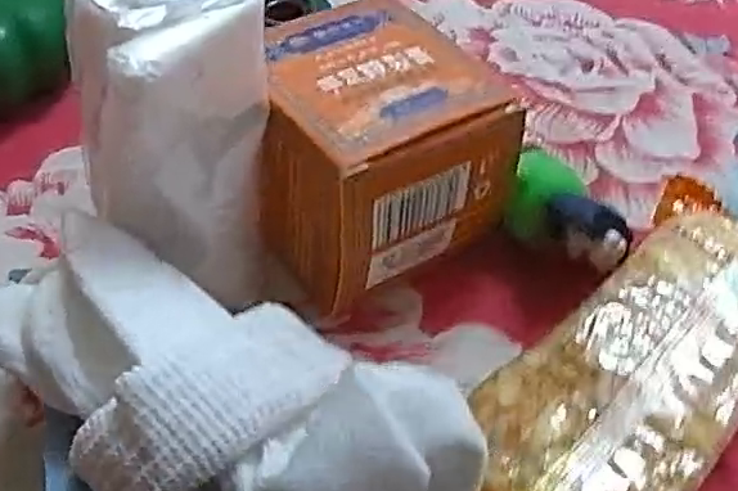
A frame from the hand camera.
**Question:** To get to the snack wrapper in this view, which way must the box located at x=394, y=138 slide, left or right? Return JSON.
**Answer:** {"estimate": "right"}

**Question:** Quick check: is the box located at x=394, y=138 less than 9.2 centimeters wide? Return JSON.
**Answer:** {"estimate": true}

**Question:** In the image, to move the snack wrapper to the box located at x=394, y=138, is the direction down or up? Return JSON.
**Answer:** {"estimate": "up"}

